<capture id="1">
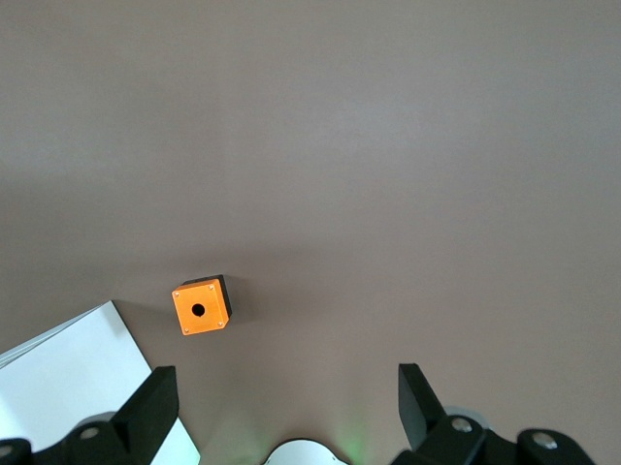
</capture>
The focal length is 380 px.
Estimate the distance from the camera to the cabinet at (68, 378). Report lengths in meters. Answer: 0.50 m
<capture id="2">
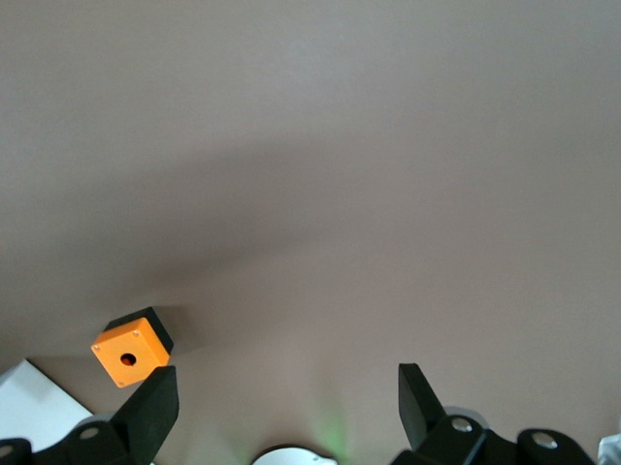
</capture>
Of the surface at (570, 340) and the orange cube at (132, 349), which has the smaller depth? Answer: the orange cube at (132, 349)
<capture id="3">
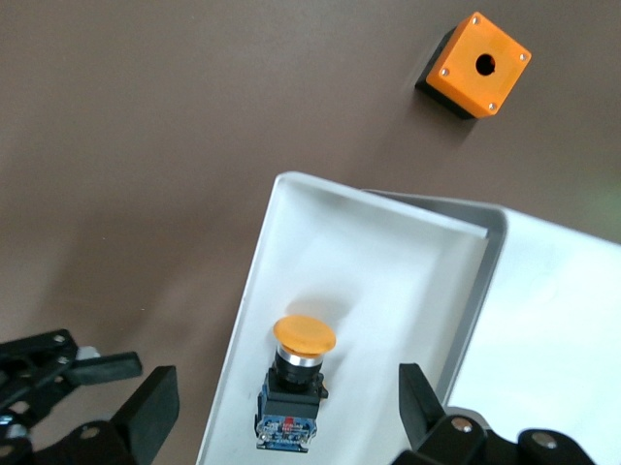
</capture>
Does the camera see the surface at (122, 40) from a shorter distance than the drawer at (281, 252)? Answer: no
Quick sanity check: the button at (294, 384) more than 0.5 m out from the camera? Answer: no
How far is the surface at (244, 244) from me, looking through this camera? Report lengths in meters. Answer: 0.45 m
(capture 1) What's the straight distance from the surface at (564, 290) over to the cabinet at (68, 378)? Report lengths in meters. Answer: 0.80 m
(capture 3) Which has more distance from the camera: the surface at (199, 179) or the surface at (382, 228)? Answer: the surface at (199, 179)
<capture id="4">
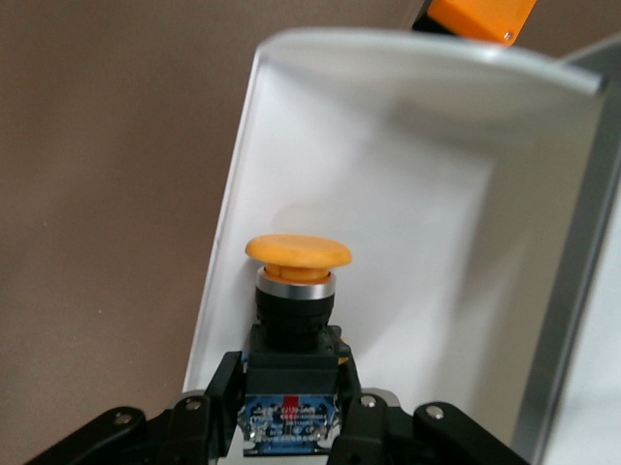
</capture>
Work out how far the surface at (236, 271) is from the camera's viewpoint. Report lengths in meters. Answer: 0.14 m
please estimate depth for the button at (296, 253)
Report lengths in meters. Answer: 0.13 m
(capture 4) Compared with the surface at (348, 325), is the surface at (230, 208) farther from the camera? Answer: no
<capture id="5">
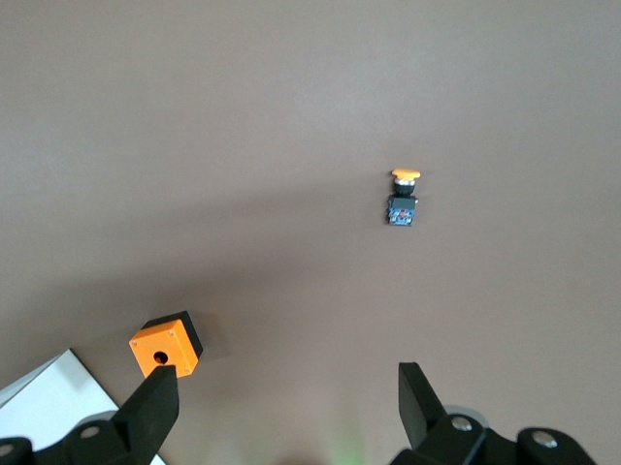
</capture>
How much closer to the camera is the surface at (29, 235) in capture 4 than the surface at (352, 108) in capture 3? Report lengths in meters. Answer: 0.09 m
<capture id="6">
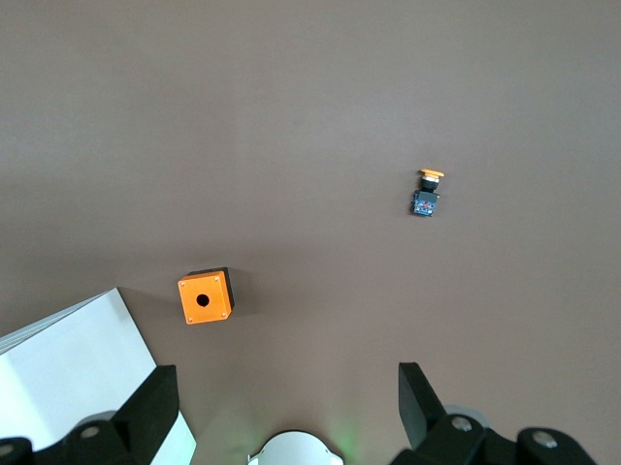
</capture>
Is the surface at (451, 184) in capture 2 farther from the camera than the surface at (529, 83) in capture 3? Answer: yes
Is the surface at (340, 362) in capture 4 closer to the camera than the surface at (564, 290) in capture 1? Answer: yes
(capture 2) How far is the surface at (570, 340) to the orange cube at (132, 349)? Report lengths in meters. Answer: 0.74 m
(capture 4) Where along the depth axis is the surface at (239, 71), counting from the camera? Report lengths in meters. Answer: 0.35 m
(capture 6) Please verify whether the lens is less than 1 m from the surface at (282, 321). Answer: yes
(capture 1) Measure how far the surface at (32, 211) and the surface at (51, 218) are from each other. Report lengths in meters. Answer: 0.03 m
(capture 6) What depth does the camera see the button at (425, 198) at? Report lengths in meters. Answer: 0.64 m
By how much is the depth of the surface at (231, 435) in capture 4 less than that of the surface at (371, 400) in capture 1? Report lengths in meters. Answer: 0.57 m
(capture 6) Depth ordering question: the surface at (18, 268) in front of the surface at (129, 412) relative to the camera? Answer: no
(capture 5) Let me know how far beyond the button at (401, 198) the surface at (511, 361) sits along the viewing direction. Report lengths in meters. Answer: 0.09 m
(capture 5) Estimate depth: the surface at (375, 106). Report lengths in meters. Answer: 0.52 m
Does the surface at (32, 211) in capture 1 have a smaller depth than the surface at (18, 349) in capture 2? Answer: no
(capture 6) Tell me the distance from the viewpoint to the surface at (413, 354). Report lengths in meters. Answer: 0.71 m
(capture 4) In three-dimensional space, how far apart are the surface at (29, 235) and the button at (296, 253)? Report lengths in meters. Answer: 0.33 m
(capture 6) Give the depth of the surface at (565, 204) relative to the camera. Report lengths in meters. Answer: 0.66 m
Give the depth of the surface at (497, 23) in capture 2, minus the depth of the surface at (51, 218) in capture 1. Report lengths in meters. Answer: -0.17 m
